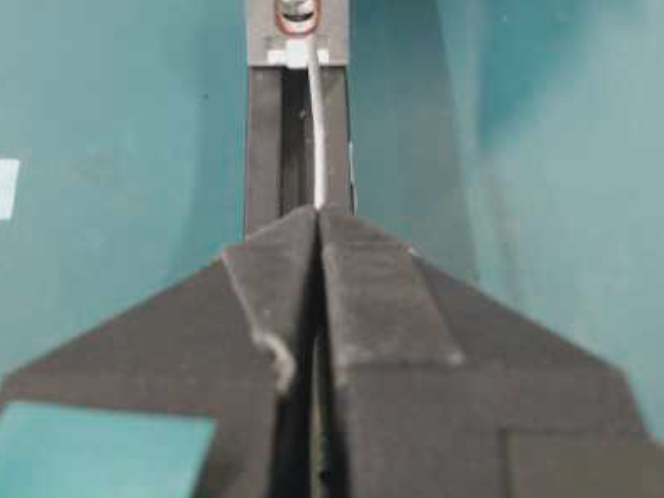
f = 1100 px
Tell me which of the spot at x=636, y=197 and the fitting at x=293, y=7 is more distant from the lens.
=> The spot at x=636, y=197 is deeper.
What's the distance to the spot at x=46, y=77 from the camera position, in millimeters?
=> About 267 mm from the camera.
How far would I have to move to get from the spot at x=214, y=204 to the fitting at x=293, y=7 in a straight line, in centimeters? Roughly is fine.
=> It comes to 6 cm.
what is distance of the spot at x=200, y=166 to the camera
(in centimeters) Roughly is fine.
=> Looks like 25 cm.
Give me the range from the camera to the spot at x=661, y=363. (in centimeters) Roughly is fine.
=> The camera is 22 cm from the spot at x=661, y=363.
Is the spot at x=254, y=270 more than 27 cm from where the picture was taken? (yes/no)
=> no
